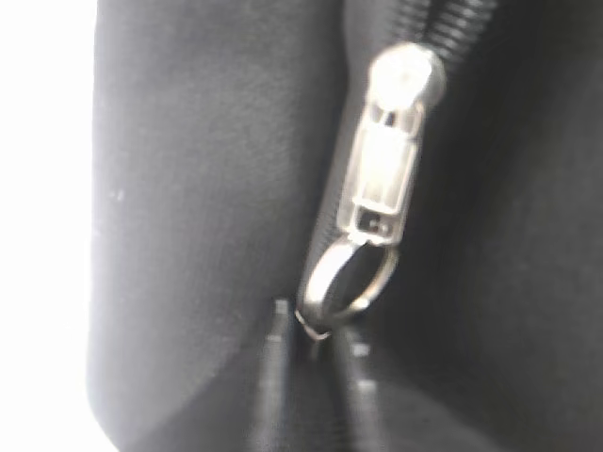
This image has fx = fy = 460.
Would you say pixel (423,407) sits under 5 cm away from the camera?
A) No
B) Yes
A

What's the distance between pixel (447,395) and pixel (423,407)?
0.5 cm.

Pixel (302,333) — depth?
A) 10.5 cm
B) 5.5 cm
A

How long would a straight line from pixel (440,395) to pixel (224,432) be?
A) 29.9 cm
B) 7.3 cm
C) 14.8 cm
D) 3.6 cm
D

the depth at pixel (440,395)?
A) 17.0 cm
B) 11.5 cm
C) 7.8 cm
C

